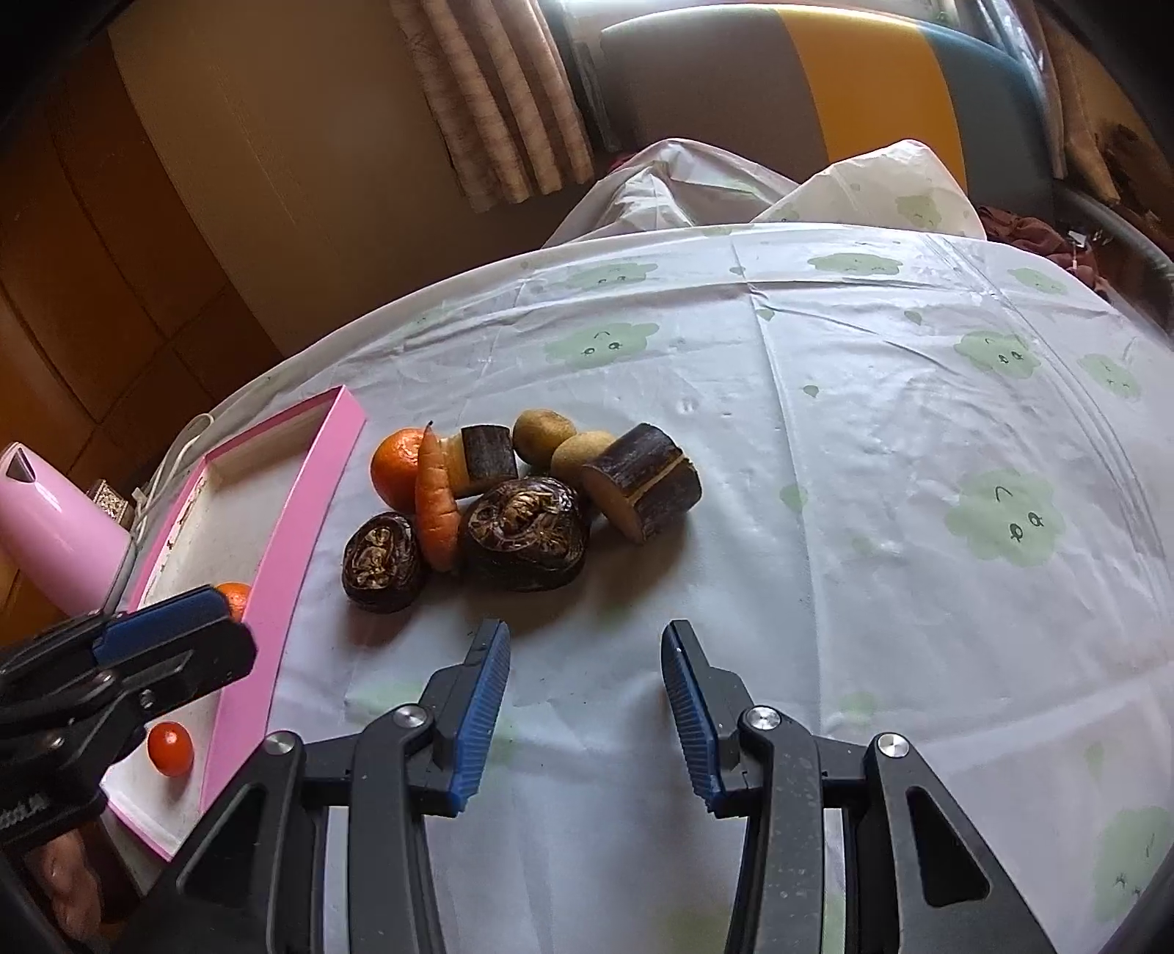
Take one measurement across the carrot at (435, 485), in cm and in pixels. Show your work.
Physical size ≈ 5.6 cm
Edges: (432, 429), (441, 571)
Apparent size = √((441 − 432)² + (571 − 429)²) = 142 px
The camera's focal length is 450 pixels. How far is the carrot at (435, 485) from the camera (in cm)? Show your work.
Depth = focal length × physical size ÷ apparent size = 450 × 5.6 ÷ 142 = 17.7 cm
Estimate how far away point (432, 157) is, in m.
0.857
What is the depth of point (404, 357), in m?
0.318
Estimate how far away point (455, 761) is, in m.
0.070
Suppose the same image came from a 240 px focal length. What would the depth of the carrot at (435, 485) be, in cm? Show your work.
Depth = focal length × physical size ÷ apparent size = 240 × 5.6 ÷ 142 = 9.5 cm
